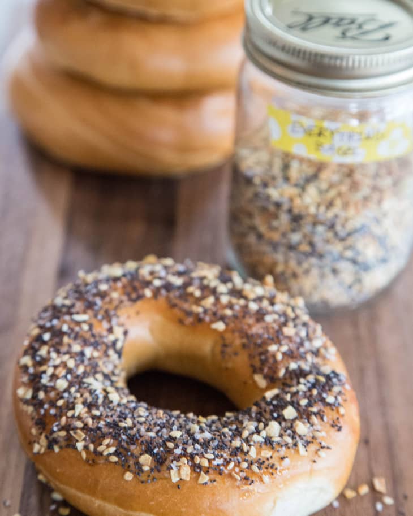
The span of the plain bagel located at (118, 121) along its longest direction is 0.102 m.
Out of the plain bagel located at (118, 121) and the yellow label located at (339, 138), the one further from the camera is the plain bagel.
